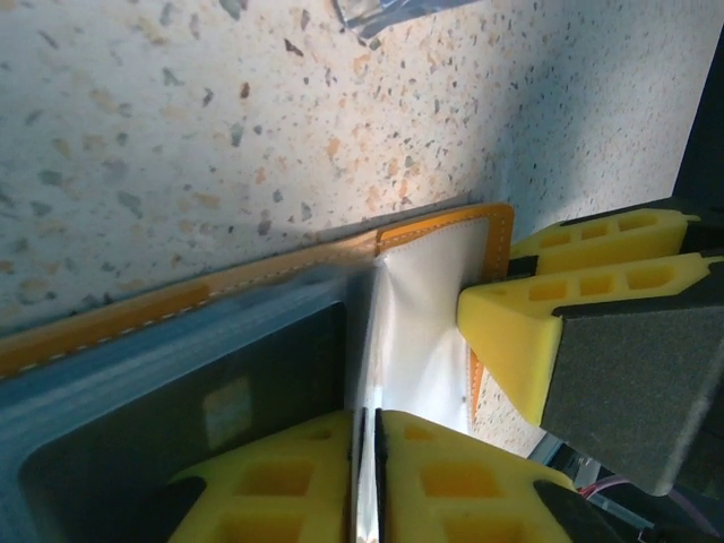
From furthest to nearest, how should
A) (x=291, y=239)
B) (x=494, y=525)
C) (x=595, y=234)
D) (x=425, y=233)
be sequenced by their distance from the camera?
(x=595, y=234)
(x=425, y=233)
(x=291, y=239)
(x=494, y=525)

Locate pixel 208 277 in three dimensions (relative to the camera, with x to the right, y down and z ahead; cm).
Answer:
(-2.6, 0.1, 7.4)

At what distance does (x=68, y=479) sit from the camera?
64 mm

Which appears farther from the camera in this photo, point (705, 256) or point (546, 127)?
point (546, 127)

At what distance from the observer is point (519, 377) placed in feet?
0.381

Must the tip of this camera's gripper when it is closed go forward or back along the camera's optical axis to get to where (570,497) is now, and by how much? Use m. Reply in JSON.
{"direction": "back", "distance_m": 0.035}

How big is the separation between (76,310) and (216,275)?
0.070ft

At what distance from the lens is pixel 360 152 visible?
0.304 feet

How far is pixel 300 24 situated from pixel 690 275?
0.098 meters

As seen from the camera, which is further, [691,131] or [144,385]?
[691,131]

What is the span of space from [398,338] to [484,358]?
29 millimetres

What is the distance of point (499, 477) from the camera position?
0.064 m

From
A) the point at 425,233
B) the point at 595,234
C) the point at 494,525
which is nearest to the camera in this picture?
the point at 494,525

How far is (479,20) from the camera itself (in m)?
0.111

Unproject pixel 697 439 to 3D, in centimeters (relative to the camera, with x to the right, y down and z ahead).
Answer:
(7.9, 3.9, 10.2)

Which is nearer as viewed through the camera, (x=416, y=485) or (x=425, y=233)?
(x=416, y=485)

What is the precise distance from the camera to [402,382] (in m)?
0.126

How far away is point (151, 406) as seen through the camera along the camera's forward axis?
0.231ft

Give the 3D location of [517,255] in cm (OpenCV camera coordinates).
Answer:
(5.2, -0.5, 14.6)

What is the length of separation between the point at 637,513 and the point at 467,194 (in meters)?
0.334

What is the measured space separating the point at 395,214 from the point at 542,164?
8.9cm

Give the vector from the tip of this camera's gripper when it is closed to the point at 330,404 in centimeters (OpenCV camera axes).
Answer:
(-0.9, -0.2, 1.4)

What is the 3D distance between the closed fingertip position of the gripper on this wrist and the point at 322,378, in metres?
0.017

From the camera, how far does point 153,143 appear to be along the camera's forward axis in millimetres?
62

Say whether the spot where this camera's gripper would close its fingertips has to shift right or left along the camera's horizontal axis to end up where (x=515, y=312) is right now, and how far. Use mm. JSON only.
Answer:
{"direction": "right", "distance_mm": 38}

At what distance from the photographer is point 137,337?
6.6 cm

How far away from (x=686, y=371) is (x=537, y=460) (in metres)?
0.264
